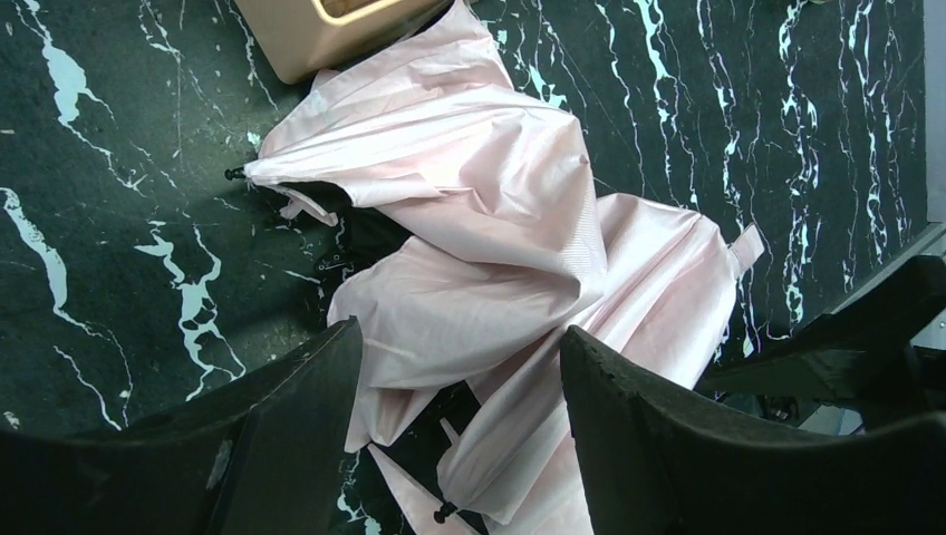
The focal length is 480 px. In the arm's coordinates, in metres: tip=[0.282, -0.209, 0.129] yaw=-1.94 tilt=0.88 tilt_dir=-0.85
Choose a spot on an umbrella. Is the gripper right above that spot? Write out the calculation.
Umbrella: at (480, 212)
Where the gripper would land: (456, 329)
Gap right in the image ≈ 0.025 m
Gap up in the image ≈ 0.037 m
Image right, in the arm's axes = (cos(yaw), sin(yaw)) = (cos(-1.94), sin(-1.94)) = (-0.361, -0.933)
Image up, in the arm's axes = (-sin(yaw), cos(yaw)) = (0.933, -0.361)
Move = gap right × image right + gap up × image up = 0.025 × (-0.361, -0.933) + 0.037 × (0.933, -0.361) = (0.025, -0.037) m
Goal = tip + move = (0.282, -0.209) + (0.025, -0.037) = (0.307, -0.246) m
Distance to move = √(0.025² + (-0.037)²) = 0.045 m
Lined up (within 0.02 m)? 0.045 ≥ 0.02, so no
